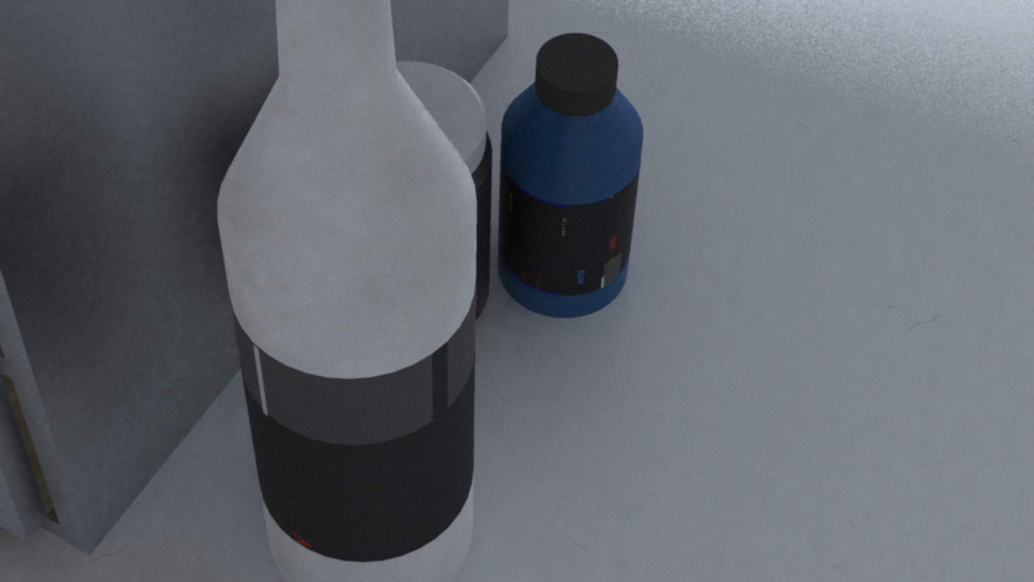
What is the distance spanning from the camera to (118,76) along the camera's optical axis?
0.566 metres

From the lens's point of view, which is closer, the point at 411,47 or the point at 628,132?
the point at 628,132

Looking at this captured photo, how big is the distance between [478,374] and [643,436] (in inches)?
2.75

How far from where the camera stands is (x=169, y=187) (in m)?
0.624

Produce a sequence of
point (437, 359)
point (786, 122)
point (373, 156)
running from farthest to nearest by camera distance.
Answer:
point (786, 122)
point (437, 359)
point (373, 156)

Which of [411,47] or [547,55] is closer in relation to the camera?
[547,55]

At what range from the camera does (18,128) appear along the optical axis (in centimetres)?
53.0

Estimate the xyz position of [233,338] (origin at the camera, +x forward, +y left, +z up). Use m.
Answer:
(0.721, 0.109, -0.018)

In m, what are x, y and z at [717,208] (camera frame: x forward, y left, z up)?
(0.795, -0.085, 0.035)

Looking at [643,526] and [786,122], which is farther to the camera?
[786,122]

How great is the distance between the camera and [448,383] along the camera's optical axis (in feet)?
1.911

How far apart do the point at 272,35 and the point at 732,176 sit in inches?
9.56

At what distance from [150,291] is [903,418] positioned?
296 mm

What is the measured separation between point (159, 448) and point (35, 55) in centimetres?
21.9

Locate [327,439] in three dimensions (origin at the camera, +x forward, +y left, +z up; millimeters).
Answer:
(582, 59, -46)

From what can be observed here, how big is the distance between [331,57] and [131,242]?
0.537ft

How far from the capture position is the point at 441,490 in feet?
2.057

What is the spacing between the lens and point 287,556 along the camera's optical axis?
2.173ft

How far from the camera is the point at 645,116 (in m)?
0.827

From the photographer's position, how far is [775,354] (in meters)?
0.749

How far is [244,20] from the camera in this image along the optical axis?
2.045 ft

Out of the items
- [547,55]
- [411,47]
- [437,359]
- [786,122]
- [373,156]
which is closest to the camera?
[373,156]

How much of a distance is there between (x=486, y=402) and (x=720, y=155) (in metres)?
0.165
